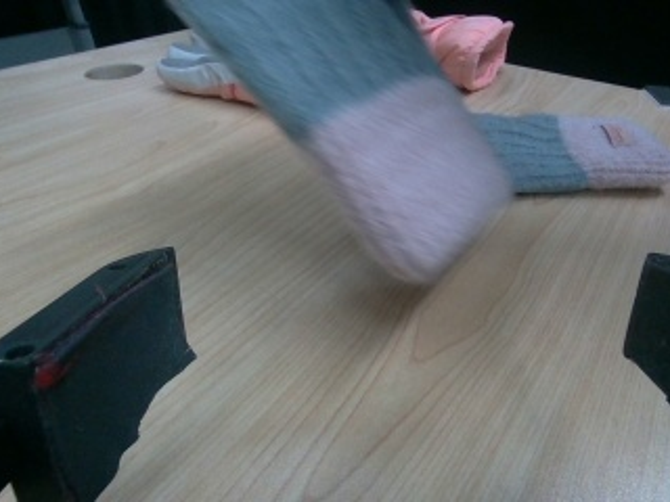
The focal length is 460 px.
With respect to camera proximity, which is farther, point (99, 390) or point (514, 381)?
point (514, 381)

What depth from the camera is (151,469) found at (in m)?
0.13

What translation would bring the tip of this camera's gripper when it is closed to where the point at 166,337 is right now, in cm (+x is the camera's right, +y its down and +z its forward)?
(-4.6, 0.8, -3.2)

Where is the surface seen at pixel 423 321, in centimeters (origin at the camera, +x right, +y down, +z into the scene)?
(3.4, 2.7, 17.3)

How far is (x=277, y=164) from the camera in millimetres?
277

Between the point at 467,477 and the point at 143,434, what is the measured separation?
9.7cm

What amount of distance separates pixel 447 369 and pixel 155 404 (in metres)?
0.10

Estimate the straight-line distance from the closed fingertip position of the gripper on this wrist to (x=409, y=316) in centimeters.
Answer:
6.7

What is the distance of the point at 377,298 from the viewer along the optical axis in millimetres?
184

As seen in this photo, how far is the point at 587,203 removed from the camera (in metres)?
0.24

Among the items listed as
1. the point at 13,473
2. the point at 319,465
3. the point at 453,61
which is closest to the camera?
the point at 13,473

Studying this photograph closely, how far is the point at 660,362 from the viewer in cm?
7.9

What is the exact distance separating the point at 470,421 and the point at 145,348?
10.4 cm

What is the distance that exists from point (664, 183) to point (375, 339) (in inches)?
7.70

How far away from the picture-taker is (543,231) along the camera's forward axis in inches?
8.57

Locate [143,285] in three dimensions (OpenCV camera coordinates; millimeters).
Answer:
(-31, 6, 75)

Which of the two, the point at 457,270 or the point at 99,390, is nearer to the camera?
the point at 99,390

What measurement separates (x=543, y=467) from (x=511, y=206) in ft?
0.47

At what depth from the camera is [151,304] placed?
77mm

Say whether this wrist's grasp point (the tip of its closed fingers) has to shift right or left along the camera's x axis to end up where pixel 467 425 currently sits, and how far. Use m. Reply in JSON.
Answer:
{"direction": "right", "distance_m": 0.025}

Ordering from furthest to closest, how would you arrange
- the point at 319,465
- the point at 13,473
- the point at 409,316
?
the point at 409,316, the point at 319,465, the point at 13,473

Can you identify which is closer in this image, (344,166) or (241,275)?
(344,166)

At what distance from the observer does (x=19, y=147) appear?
30.4 centimetres

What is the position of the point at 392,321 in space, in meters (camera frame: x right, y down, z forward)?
(0.022, 0.027, 0.174)

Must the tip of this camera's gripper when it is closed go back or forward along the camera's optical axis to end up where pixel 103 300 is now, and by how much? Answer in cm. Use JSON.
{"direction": "back", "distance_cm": 4.4}

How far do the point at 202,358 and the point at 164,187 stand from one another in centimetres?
13.0

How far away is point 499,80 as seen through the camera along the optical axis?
39.7 centimetres
